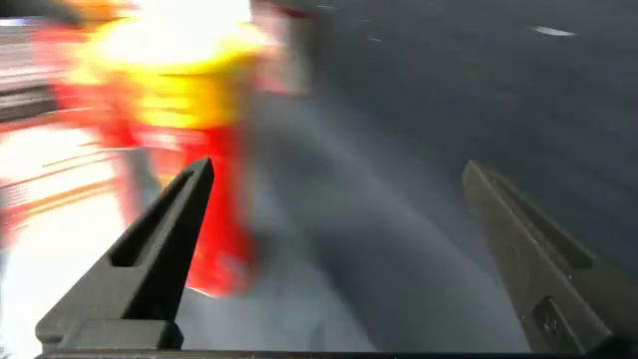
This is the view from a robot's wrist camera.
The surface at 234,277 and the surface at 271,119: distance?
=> about 291 millimetres
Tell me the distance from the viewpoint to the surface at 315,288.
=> about 316 millimetres
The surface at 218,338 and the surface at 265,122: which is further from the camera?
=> the surface at 265,122
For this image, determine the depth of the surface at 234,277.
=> about 314 millimetres
